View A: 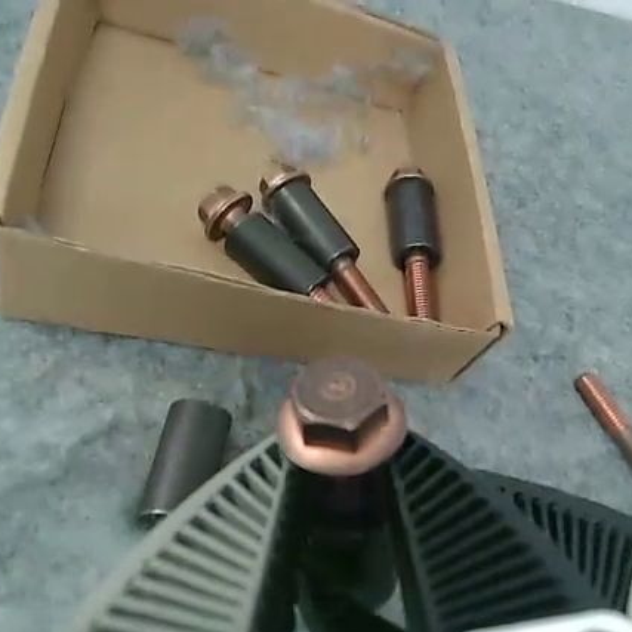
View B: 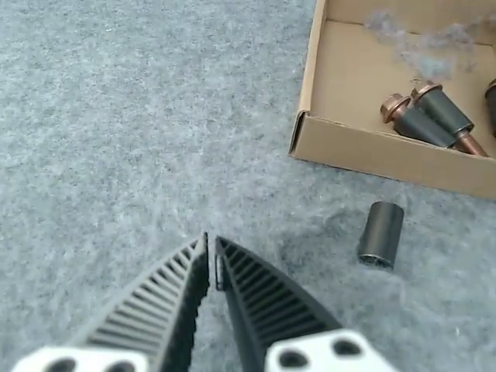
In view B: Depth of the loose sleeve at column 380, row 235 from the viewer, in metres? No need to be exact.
0.18
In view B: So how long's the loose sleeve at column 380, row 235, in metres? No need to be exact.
0.03
